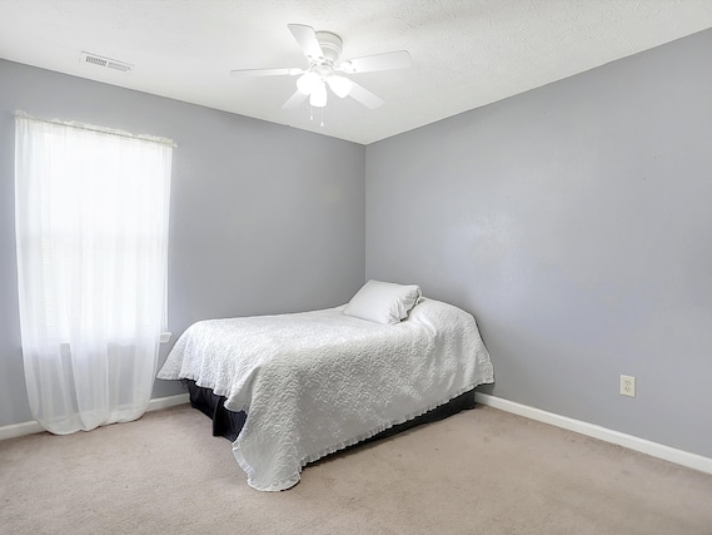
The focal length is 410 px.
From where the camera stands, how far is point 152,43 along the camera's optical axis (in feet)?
7.56

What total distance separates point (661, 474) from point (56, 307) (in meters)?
3.64

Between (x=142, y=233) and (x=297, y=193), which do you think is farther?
(x=297, y=193)

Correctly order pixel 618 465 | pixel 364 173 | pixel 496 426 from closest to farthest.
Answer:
pixel 618 465, pixel 496 426, pixel 364 173

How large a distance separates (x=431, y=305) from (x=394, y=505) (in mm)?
1576

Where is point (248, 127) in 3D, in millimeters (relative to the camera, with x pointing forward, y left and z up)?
(3494, 924, 1199)

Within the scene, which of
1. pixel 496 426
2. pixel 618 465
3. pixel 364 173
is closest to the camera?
pixel 618 465

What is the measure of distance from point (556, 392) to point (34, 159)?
3.73m

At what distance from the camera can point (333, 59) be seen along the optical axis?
7.58ft

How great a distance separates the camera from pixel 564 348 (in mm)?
2830

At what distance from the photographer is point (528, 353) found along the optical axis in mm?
3023

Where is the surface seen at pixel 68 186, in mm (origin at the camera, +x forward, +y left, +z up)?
(2610, 1871, 528)

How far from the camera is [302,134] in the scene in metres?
3.87

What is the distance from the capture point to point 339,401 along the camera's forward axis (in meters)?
2.31

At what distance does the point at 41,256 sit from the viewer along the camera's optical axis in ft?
8.31

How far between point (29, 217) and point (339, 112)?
7.60ft

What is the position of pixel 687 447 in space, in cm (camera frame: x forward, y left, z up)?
(232, -181, -99)

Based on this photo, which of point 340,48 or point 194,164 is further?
point 194,164

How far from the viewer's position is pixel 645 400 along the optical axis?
2472 mm

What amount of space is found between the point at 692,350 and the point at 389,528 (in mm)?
1892

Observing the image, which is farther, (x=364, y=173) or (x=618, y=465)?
(x=364, y=173)

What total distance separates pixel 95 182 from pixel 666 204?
352 cm

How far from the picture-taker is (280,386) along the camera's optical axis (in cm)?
210
